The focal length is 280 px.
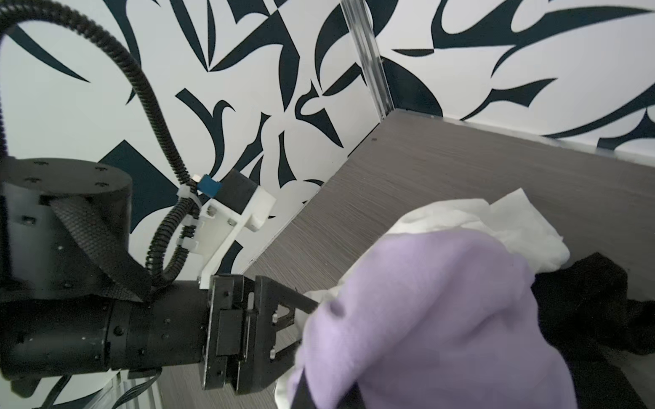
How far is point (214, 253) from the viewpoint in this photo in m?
0.218

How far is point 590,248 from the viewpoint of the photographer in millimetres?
339

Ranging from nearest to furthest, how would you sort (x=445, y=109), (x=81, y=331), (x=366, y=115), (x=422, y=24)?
(x=81, y=331) → (x=422, y=24) → (x=445, y=109) → (x=366, y=115)

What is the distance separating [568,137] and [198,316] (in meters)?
0.570

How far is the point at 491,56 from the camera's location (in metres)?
0.462

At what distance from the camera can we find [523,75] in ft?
1.460

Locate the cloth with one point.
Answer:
(444, 328)

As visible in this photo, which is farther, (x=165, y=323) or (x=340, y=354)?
(x=165, y=323)

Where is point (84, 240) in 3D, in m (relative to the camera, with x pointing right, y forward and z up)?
(-0.126, 0.146, -0.017)

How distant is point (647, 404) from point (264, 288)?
1.157 ft

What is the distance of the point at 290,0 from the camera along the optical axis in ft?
1.704

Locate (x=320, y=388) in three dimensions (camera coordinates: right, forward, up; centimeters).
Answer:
(-0.2, 7.6, -4.7)

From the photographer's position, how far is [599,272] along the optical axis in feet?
0.953

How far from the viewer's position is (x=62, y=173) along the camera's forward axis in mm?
159

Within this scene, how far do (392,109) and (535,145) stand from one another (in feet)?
1.134

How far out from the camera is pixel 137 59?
42.1cm

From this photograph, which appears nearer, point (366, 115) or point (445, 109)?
point (445, 109)

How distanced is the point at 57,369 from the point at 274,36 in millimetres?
525
